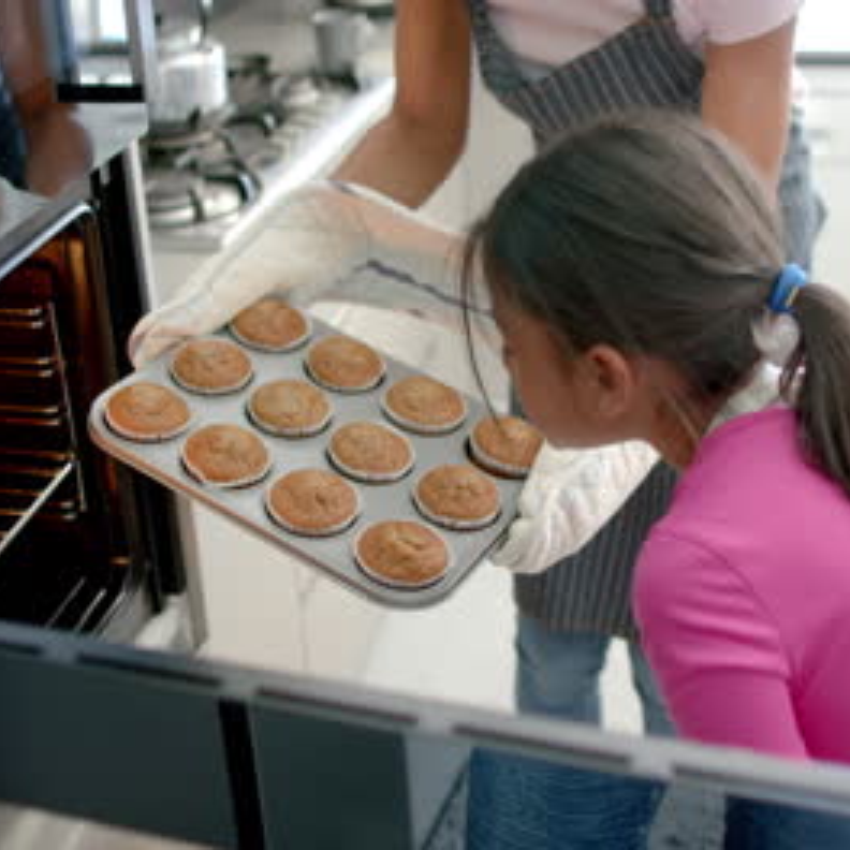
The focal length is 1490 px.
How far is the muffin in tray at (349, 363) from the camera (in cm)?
145.4
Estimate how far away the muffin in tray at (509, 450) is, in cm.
137.8
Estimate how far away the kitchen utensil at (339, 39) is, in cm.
256.1
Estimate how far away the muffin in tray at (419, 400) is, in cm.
142.1
